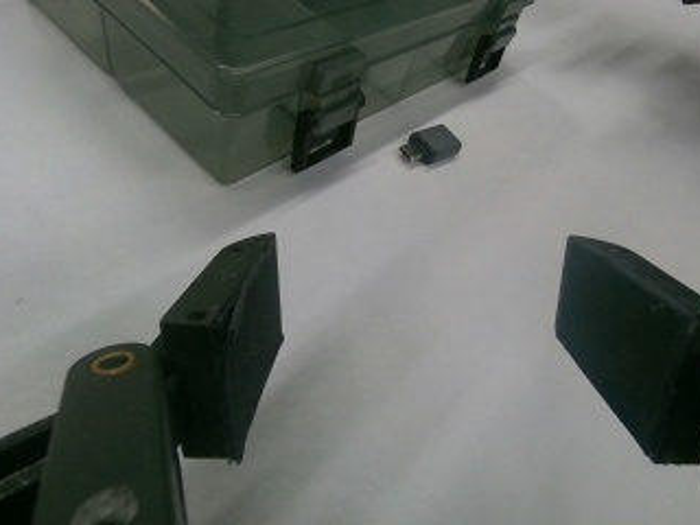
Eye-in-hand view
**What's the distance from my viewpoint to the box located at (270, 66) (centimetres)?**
13.2 cm

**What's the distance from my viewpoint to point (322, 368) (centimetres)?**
13.3 cm

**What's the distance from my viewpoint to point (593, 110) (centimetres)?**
26.2 cm

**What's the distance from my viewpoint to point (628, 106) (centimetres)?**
27.6 cm

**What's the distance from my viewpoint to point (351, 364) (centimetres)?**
13.6 cm

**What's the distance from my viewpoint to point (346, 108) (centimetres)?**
16.0 cm

